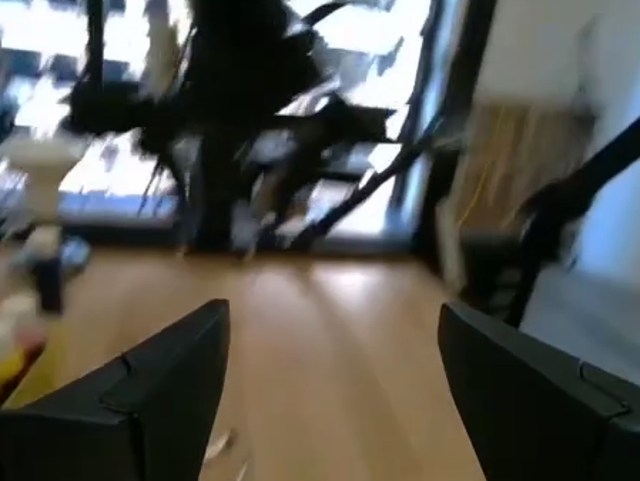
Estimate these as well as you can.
- the point at (x=435, y=354) distance from lens: 56.4 centimeters
- the point at (x=89, y=243) distance from lens: 70.6 centimeters
- the point at (x=37, y=353) distance from lens: 36.4 centimeters
- the point at (x=570, y=394) distance from lens: 6.6 centimeters
- the point at (x=90, y=214) distance from lens: 74.8 centimeters
- the point at (x=34, y=30) distance from lens: 238.5 centimeters
